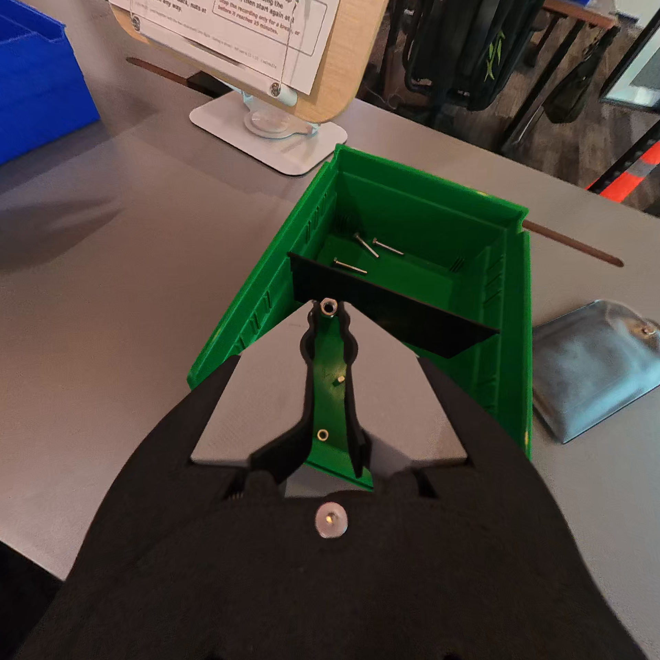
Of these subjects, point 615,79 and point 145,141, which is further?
point 615,79

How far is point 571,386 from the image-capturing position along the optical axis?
0.30 metres

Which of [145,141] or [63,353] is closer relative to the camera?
[63,353]

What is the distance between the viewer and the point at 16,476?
215 mm

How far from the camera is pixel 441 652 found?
0.04 meters

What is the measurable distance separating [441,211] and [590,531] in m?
0.34

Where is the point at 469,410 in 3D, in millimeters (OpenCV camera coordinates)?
(38, 22, 76)

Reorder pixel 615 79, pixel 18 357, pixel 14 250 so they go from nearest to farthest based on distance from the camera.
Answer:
pixel 18 357
pixel 14 250
pixel 615 79

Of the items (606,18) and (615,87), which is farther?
(606,18)

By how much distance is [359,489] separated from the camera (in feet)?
0.80

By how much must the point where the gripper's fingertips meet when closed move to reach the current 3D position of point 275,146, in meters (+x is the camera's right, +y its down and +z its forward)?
(-0.086, -0.275, 0.285)

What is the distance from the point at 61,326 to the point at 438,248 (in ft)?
1.38

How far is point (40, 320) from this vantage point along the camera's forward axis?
27.3 cm

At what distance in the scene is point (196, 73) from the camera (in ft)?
1.68

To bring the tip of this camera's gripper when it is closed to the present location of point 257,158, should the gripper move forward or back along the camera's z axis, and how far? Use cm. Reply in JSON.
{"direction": "forward", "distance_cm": 26.7}

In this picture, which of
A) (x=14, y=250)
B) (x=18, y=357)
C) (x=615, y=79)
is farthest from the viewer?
(x=615, y=79)

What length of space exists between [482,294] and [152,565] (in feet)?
1.05

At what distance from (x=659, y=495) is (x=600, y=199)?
1.574 feet

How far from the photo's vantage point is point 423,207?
1.033 ft

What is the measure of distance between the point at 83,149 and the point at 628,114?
13.746 ft

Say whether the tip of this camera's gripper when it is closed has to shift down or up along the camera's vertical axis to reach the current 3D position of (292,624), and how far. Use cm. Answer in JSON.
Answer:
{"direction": "down", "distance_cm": 5.6}

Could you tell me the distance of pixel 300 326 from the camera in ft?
0.37

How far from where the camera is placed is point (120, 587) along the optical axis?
0.137ft

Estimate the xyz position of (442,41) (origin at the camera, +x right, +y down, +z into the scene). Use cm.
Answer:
(49.7, -127.1, 122.1)

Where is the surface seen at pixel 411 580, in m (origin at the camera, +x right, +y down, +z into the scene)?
(0.013, 0.039, 0.043)

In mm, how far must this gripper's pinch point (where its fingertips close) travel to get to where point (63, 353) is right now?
276

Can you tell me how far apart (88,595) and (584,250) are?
59.6cm
